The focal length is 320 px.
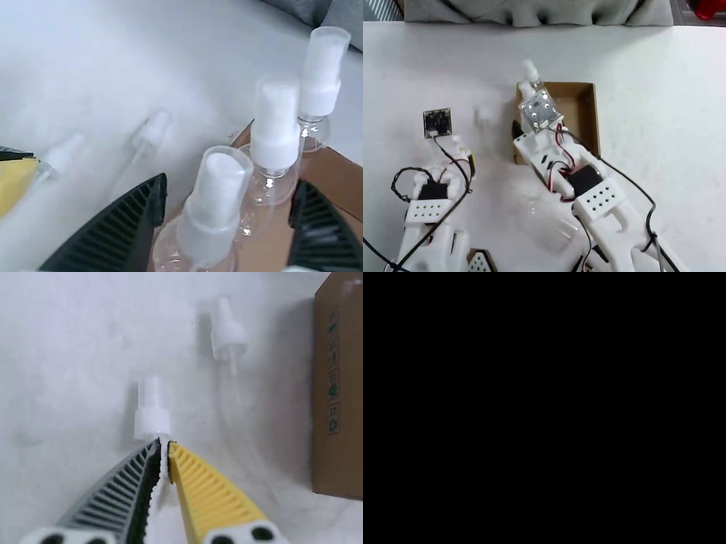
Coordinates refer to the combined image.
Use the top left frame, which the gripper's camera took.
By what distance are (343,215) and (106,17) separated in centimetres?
32.4

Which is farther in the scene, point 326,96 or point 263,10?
point 263,10

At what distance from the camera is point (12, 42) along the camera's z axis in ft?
1.144

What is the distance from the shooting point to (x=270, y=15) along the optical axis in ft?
1.301

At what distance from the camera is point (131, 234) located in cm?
9.9

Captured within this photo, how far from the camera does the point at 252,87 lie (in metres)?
0.330

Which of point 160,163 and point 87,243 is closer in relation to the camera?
point 87,243

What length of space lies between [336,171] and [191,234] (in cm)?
16.8

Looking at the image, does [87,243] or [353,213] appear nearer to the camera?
[87,243]

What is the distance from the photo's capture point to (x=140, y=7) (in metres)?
0.393

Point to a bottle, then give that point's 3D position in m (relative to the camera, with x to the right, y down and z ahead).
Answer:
[200,250], at (0.008, 0.047, 0.132)

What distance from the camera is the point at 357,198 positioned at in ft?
0.821

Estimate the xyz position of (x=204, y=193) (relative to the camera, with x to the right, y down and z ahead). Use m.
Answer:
(0.008, 0.021, 0.117)

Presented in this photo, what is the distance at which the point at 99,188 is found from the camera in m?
0.263

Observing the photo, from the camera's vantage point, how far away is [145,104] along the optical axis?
0.312 meters

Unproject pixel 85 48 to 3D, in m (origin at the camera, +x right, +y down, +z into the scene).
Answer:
(-0.103, -0.094, 0.349)

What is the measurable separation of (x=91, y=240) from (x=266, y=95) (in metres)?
0.087

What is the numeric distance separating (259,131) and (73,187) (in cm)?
17.5
